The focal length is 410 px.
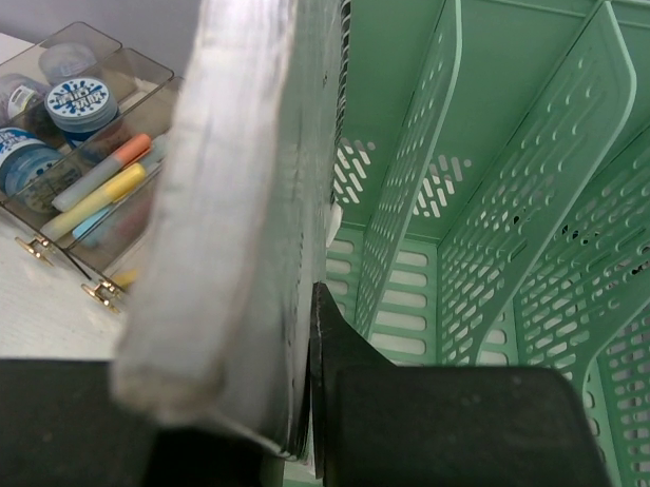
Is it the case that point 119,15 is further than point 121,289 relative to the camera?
Yes

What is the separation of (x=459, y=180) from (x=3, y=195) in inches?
16.41

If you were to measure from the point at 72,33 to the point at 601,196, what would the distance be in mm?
580

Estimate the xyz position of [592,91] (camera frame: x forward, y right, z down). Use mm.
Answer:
(216, 140, -80)

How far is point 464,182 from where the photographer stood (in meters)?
0.356

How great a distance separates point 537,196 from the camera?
252 millimetres

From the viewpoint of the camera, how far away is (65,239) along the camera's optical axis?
38.8 cm

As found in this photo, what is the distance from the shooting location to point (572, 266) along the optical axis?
338 mm

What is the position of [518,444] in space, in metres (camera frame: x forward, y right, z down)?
(0.030, 0.014, 0.015)

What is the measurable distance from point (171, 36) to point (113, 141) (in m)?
0.148

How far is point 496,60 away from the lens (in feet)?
0.831

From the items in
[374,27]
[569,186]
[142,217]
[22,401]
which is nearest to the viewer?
[22,401]

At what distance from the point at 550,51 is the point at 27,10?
0.604 m

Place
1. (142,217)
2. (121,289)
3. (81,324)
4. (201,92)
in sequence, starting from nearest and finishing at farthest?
(201,92)
(121,289)
(81,324)
(142,217)

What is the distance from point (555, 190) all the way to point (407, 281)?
0.209 meters

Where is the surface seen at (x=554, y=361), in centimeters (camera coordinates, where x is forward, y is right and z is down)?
(33.6, 18.8, 9.6)

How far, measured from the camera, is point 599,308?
0.972 ft

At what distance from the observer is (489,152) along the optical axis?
0.320m

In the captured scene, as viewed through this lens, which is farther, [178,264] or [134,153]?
[134,153]

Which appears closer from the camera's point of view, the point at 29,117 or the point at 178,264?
the point at 178,264

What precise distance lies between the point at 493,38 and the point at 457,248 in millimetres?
194

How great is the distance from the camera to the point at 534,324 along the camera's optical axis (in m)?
0.376

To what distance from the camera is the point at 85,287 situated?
38.3 centimetres
